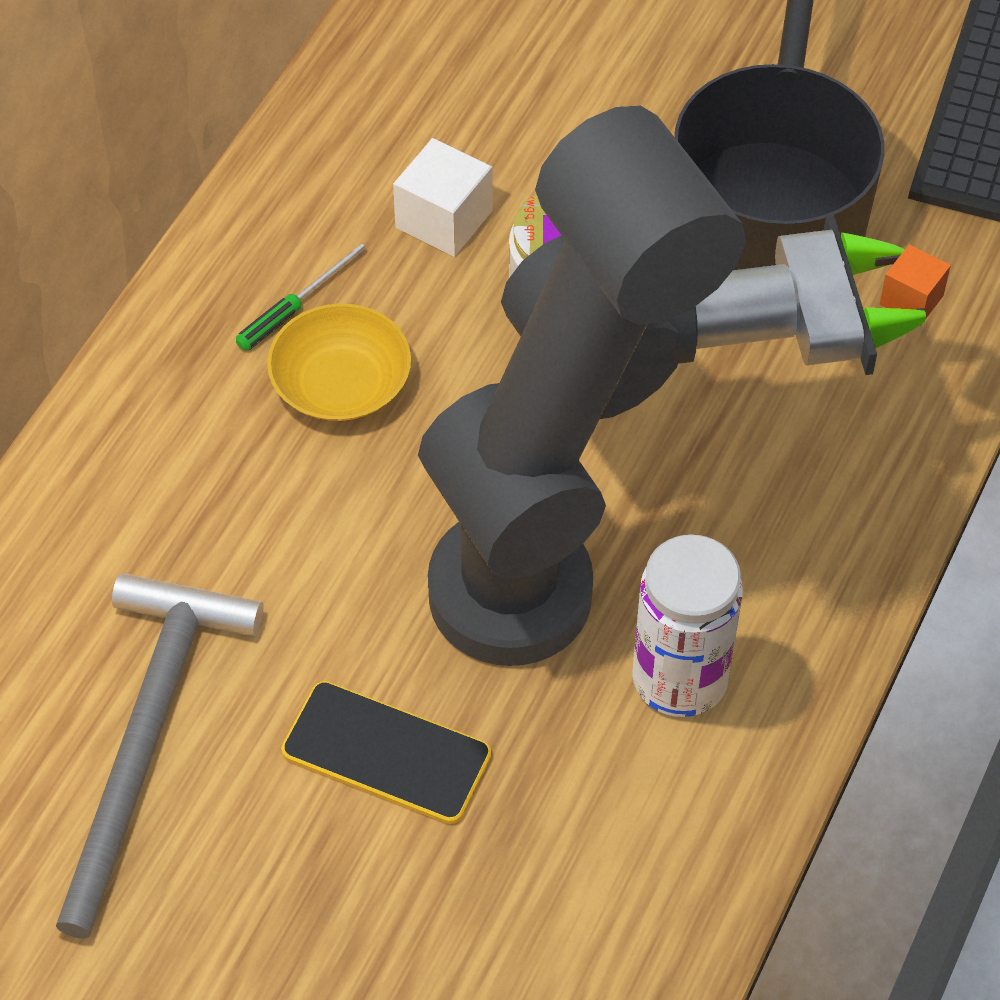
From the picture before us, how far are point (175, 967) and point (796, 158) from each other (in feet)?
2.864

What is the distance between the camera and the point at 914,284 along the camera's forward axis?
1795 mm

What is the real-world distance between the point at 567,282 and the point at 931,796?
1364 millimetres

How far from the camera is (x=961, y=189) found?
206.6cm

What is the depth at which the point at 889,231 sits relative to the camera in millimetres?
2063

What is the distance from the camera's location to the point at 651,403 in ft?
6.453

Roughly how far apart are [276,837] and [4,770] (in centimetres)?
20.7

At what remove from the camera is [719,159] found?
210.1cm

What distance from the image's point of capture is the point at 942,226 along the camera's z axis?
206.6cm

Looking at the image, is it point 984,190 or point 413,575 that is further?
point 984,190

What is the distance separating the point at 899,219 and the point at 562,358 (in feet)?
1.864

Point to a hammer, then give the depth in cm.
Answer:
(145, 723), 178.1 cm

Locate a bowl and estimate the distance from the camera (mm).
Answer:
[339, 361], 1984 mm

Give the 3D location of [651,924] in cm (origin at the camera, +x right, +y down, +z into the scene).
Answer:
(10.6, 29.7, 172.3)

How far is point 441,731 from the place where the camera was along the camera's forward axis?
179.7cm

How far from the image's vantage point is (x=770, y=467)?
1.933m

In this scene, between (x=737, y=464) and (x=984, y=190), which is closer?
(x=737, y=464)

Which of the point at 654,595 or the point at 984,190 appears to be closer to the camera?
the point at 654,595

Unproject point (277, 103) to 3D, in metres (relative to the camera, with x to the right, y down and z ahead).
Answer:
(-0.193, -0.344, 2.141)
